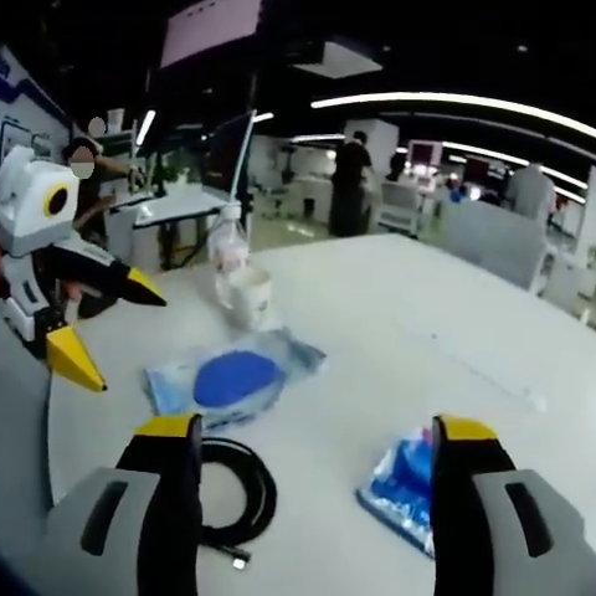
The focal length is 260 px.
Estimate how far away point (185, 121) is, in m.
3.870
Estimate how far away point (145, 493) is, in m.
0.048
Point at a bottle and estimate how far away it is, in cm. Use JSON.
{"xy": [227, 236], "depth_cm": 40.2}
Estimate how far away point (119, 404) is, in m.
0.241
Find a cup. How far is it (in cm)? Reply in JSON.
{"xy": [243, 307], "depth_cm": 37.4}
